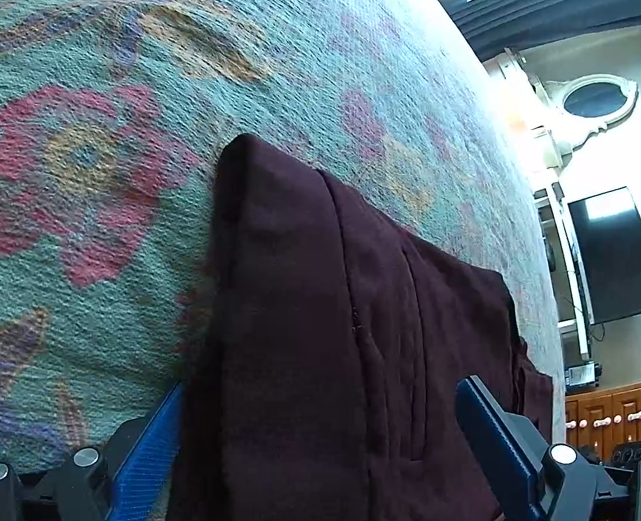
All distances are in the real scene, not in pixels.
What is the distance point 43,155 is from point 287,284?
0.291 ft

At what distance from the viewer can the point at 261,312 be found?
103 mm

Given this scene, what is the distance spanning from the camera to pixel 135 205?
103 mm

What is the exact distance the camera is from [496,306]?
0.901 feet

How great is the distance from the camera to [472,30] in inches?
90.10

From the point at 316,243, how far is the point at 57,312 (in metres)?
0.09

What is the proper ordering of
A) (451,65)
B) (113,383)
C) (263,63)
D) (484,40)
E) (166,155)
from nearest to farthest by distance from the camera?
(113,383) → (166,155) → (263,63) → (451,65) → (484,40)

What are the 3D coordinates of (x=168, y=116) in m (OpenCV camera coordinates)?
(-0.057, -0.055, 0.120)

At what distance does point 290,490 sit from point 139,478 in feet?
0.14

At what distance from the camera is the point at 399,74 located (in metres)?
0.34

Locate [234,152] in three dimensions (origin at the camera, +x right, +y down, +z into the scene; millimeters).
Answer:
(-34, -43, 134)

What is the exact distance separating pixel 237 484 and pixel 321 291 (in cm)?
6.5

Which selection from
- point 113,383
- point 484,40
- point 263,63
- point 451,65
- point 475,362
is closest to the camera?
point 113,383

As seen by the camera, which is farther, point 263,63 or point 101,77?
point 263,63

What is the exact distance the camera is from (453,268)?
240 mm

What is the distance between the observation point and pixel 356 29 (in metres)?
0.29

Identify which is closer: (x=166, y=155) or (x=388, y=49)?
(x=166, y=155)

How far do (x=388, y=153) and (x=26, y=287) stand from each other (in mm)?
238

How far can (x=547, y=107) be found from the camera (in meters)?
2.23

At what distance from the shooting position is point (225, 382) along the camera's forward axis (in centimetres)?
9.0

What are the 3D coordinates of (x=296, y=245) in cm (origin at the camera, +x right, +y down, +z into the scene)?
(-0.8, -0.5, 11.7)

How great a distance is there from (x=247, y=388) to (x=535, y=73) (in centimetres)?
345.2

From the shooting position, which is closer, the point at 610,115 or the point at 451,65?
the point at 451,65
